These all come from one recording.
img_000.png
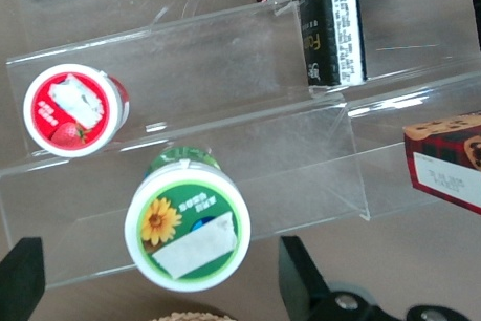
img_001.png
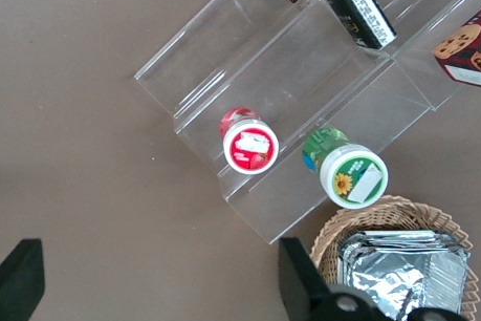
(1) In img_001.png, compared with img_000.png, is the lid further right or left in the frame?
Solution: right
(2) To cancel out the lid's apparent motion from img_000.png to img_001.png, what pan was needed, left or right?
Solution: right
